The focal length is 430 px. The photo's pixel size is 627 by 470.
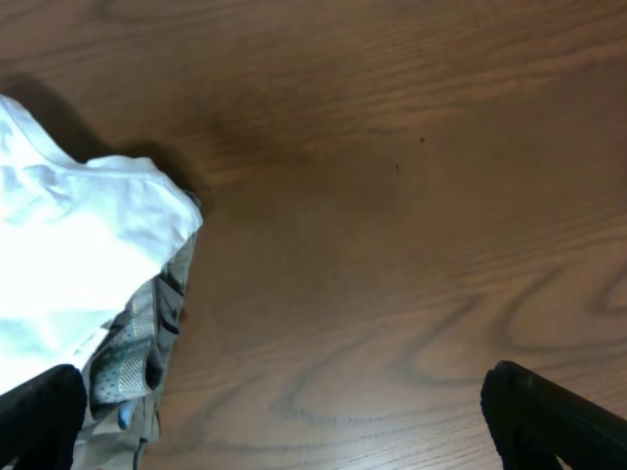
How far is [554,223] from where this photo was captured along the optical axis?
42.1cm

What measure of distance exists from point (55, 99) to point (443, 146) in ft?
1.37

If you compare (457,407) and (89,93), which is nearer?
(457,407)

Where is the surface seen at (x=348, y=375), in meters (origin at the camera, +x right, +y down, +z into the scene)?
(0.031, 0.129, 0.392)

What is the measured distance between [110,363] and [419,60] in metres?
0.41

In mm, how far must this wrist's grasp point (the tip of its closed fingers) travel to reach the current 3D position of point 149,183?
274

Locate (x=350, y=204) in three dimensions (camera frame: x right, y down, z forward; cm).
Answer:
(3.6, -3.0, 42.3)

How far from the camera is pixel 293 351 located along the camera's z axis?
39.5cm

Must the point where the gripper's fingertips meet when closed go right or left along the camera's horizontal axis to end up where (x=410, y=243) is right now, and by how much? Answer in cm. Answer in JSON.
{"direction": "right", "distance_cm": 10.0}

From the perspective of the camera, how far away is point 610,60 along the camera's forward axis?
455 mm

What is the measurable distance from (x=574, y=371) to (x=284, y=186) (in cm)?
31.7

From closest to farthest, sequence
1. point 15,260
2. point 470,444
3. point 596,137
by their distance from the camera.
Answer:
point 15,260 → point 470,444 → point 596,137

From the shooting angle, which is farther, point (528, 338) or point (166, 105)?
point (166, 105)

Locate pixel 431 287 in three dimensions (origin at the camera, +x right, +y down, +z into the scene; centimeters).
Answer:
(11.1, 5.0, 40.8)

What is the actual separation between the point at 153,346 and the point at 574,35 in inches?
20.44

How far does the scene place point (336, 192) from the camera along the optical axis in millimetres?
426

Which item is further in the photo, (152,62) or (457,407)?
(152,62)

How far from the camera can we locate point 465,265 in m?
0.41

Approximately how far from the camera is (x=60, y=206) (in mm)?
304

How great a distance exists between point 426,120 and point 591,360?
271 mm

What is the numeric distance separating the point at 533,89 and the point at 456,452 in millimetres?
363

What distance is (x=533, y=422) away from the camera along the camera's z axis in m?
0.08

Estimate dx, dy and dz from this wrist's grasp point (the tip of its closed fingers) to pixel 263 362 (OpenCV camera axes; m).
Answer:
(-0.040, 0.085, 0.298)

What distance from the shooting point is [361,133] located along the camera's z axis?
43.8 centimetres

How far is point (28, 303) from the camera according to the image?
303 mm

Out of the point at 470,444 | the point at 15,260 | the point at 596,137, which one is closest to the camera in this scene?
the point at 15,260

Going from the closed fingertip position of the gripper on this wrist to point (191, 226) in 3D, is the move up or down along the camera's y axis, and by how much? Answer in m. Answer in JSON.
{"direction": "up", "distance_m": 0.041}
